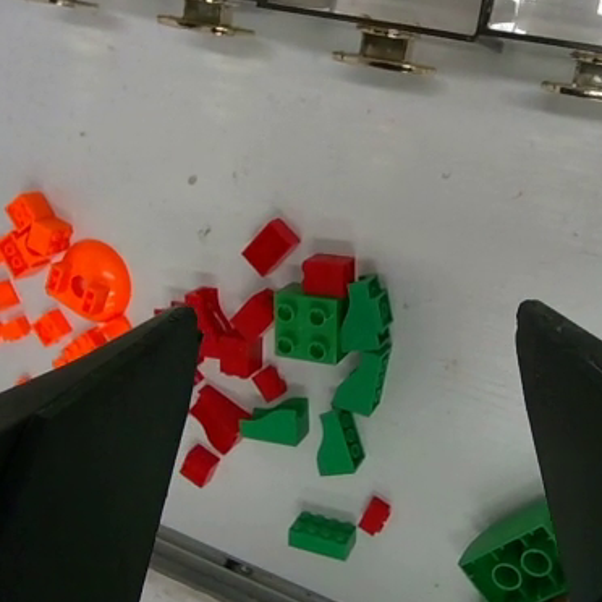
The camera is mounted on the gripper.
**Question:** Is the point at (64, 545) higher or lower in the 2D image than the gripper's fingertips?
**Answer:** In the 2D image, the point at (64, 545) appears lower than the gripper's fingertips.

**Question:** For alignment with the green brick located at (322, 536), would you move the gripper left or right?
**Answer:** Pretty sure it's left.

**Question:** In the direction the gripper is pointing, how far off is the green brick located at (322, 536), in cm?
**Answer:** 0.8 centimeters in the pointing direction.

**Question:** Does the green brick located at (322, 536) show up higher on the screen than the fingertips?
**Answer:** No.

